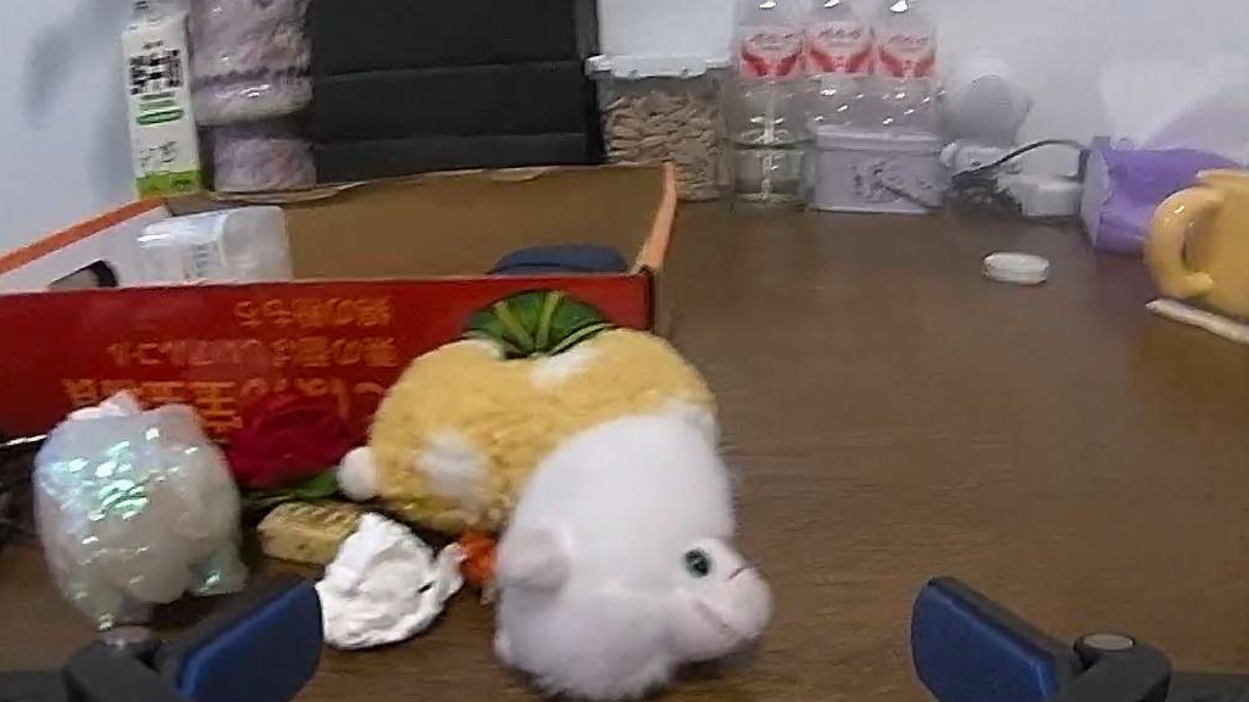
Since the yellow mug won't move, the crumpled white paper at [382, 580] must go to the right in the image to meet it.
In this photo, the way the plush toy must go, left or right, to reach the yellow mug is right.
the depth move for the yellow mug to reach the crumpled white paper at [382, 580], relative to the camera, is closer
To reach the red cardboard box at [277, 343], the yellow mug would have to move horizontally in the image, toward the left.
In image terms, the vertical direction the crumpled white paper at [382, 580] must move to reach the yellow mug is up.
depth from camera, the yellow mug vs the plush toy: farther
